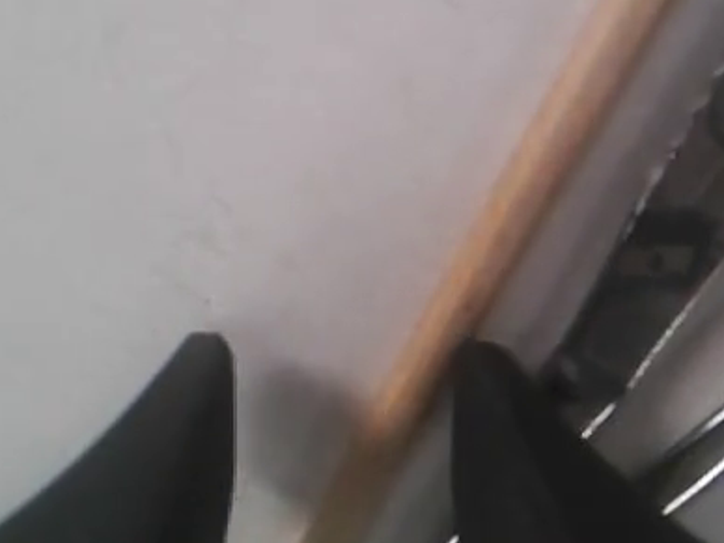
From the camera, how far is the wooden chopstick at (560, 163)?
Approx. 12.7 centimetres

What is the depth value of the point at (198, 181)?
Approx. 13.1 centimetres

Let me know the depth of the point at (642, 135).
Approx. 12.5 centimetres

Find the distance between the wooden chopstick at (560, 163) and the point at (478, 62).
Approx. 1.8 centimetres

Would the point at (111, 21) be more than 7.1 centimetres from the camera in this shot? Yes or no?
Yes

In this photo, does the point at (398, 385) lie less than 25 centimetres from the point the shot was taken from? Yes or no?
Yes

